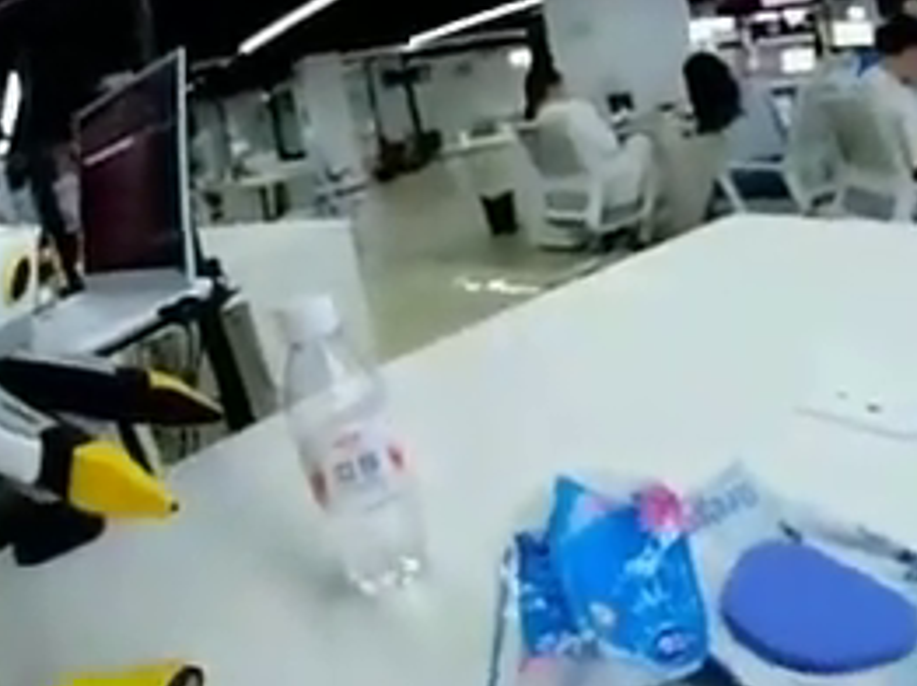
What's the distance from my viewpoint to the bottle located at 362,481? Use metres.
about 0.391 m
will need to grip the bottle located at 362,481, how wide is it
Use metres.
about 0.052 m
